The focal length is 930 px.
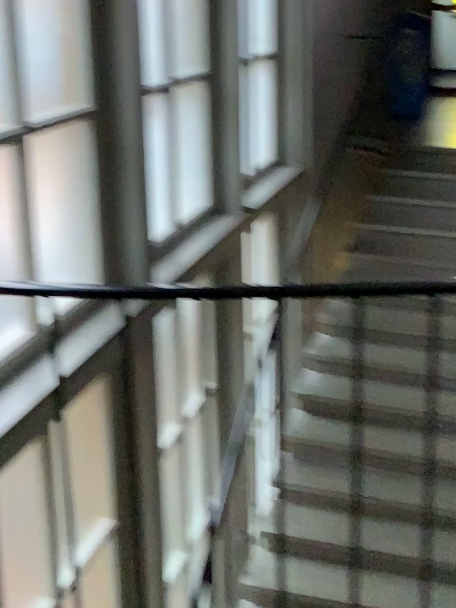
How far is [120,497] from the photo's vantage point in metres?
4.62

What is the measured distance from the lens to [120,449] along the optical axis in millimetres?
4580

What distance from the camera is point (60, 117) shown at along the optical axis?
4.14m

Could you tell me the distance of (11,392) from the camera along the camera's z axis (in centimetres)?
346

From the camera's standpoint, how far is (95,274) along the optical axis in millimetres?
4446

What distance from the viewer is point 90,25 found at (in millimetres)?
4053

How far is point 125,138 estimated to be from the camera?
4189 mm

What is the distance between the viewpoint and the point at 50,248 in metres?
4.34

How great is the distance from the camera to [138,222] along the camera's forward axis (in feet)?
14.2
